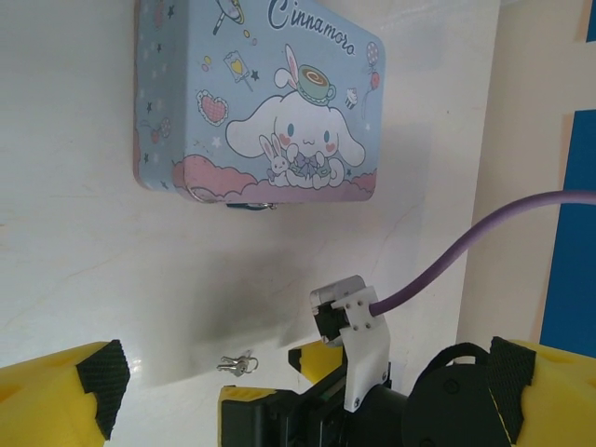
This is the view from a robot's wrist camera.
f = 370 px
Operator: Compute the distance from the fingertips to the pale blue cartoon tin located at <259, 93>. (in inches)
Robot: approximately 6 inches
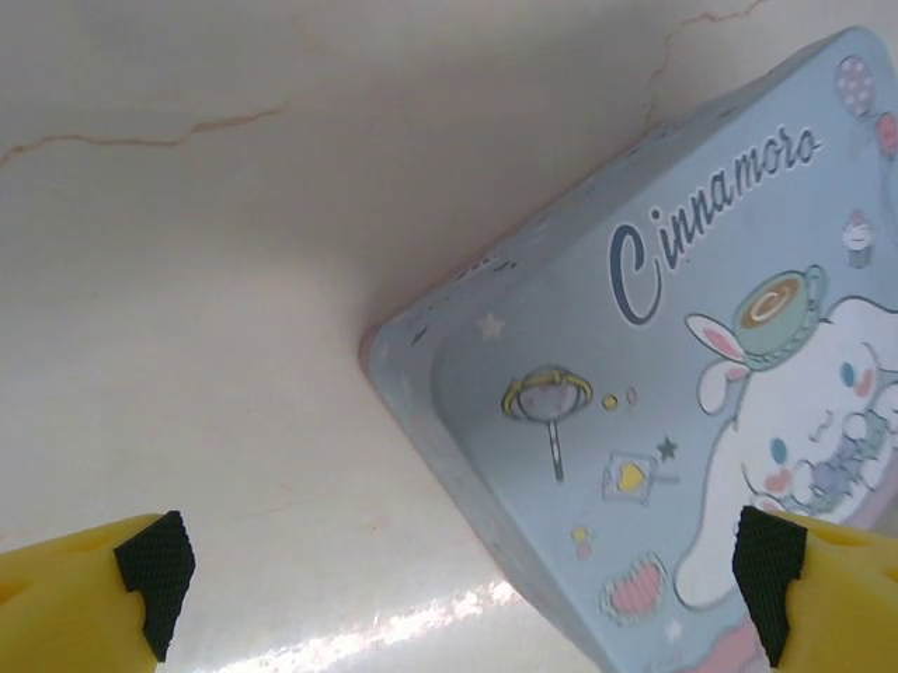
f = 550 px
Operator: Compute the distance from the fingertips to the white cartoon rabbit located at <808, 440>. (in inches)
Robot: approximately 5 inches
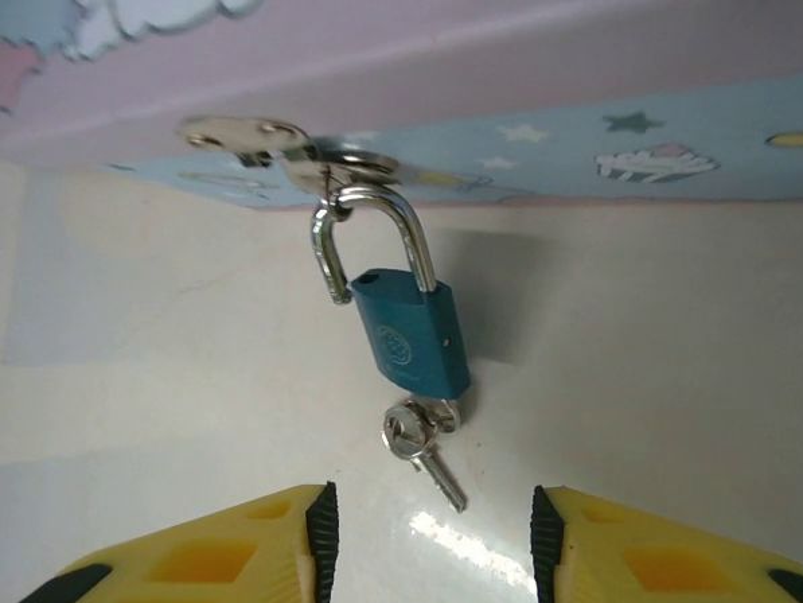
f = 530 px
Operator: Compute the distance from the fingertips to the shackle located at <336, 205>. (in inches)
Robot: approximately 2 inches
